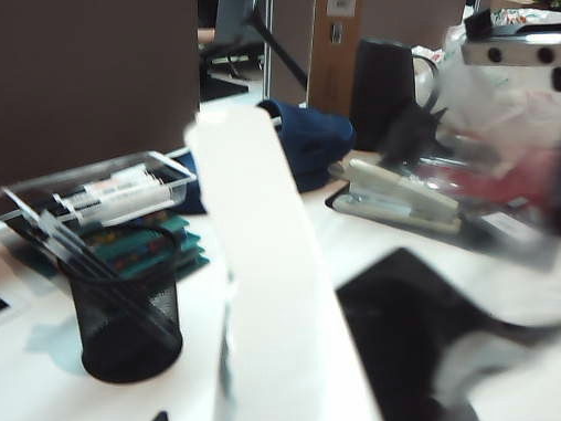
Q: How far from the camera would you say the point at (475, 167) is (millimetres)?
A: Approx. 797 mm
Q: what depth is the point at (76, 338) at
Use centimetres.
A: Approx. 44 cm
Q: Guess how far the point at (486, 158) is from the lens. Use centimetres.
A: Approx. 83 cm
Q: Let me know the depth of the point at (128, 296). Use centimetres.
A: Approx. 37 cm
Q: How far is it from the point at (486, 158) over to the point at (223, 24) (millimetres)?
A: Approx. 739 mm
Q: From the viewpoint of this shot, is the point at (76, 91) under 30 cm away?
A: No
